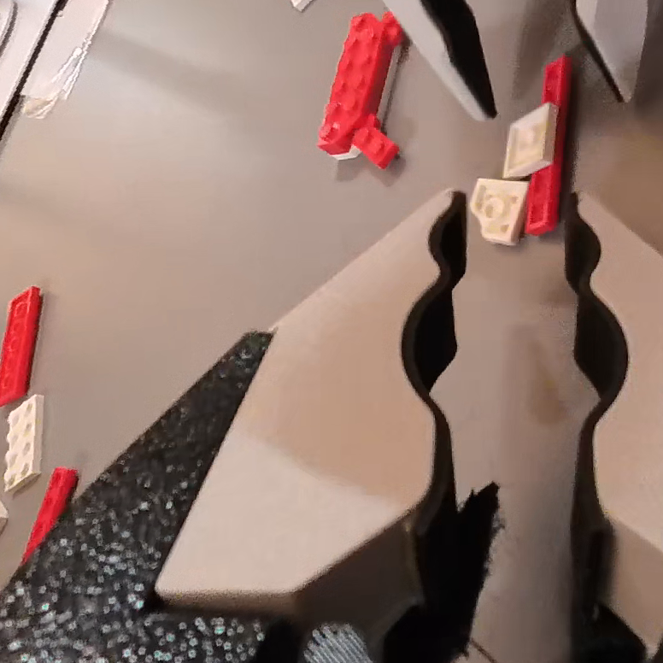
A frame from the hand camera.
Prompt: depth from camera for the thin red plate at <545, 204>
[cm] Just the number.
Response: 15.7

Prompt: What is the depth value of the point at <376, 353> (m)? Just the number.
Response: 0.094

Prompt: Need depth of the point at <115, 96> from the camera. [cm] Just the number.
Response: 35.4

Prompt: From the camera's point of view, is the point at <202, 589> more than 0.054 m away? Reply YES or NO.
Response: YES.

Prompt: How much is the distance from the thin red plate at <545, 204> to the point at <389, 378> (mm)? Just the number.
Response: 88

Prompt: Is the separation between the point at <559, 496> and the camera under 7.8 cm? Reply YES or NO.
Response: NO.

